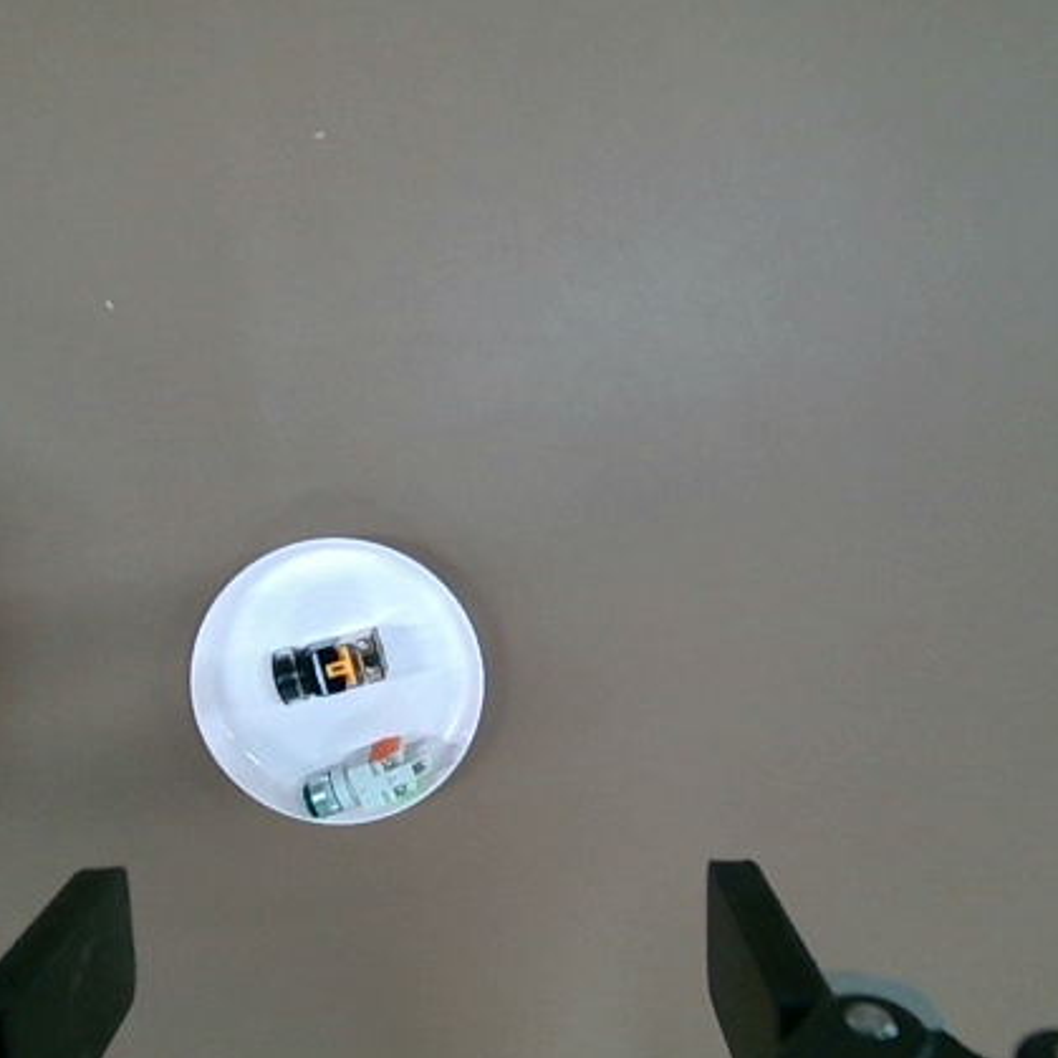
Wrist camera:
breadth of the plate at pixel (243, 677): 0.18 m
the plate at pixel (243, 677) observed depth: 0.63 m
